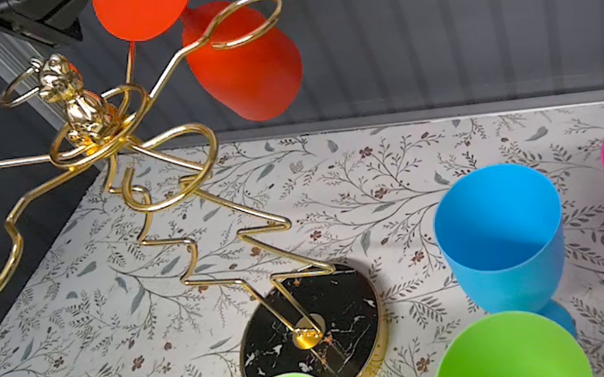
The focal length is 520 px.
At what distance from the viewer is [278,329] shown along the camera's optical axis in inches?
21.37

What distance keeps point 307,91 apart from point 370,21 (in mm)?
158

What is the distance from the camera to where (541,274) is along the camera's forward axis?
0.302 meters

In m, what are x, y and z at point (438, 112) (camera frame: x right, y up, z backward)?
(0.178, 0.091, -0.657)

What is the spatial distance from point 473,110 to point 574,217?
20.3 cm

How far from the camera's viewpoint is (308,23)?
676 mm

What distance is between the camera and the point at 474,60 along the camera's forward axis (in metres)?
0.619

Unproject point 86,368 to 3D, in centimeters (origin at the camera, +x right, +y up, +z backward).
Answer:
(-24.7, -20.3, -67.3)

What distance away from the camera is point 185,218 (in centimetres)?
76.7

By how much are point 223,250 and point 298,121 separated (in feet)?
0.777

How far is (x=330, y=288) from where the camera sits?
0.542m

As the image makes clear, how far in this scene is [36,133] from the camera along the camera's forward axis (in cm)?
94.7

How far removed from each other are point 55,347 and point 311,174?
1.255ft

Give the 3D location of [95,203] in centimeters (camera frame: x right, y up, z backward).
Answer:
(-31.3, -2.6, -90.5)

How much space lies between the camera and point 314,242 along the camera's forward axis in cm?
62.2

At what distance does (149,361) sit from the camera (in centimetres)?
62.9
